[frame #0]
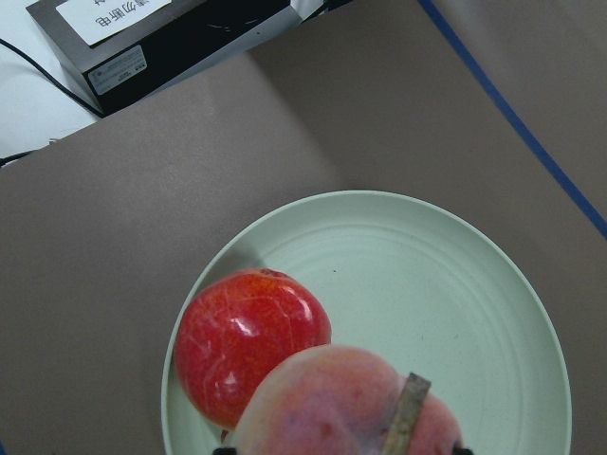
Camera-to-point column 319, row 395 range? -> Estimated at 0.14 meters.
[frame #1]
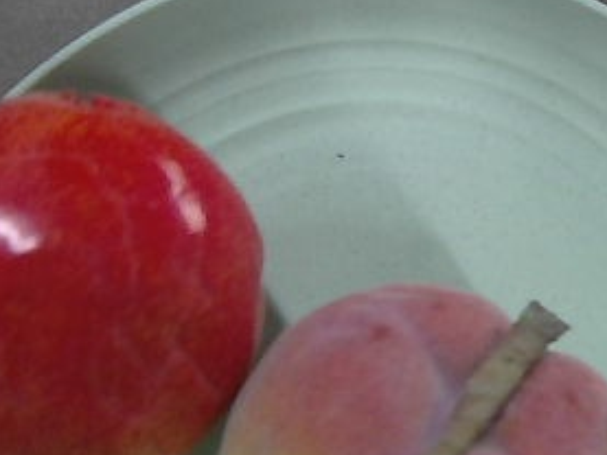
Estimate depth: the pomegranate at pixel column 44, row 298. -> 0.18 meters from the camera.
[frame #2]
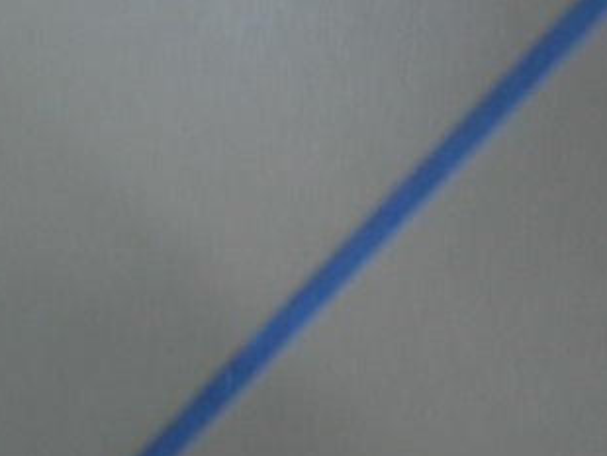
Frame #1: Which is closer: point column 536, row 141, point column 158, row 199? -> Point column 158, row 199 is in front.
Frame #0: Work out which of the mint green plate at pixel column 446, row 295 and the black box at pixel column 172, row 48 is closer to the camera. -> Should be the mint green plate.
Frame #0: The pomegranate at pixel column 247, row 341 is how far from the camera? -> That's 0.20 meters.
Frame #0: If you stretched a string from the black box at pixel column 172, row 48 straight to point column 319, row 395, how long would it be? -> Best guess: 0.35 meters.
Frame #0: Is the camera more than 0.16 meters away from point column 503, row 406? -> yes
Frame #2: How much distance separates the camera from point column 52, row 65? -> 0.33 meters.
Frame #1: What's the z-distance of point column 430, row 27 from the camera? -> 0.25 meters.
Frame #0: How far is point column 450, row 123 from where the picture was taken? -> Approximately 0.33 meters.
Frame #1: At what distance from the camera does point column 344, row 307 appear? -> 0.19 meters from the camera.
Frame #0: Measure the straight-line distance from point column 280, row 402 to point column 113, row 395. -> They're about 0.16 meters apart.
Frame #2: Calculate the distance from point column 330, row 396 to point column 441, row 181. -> Roughly 0.08 meters.
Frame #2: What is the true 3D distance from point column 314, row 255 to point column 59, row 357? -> Just about 0.09 meters.
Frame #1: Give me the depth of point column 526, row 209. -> Looks like 0.25 meters.
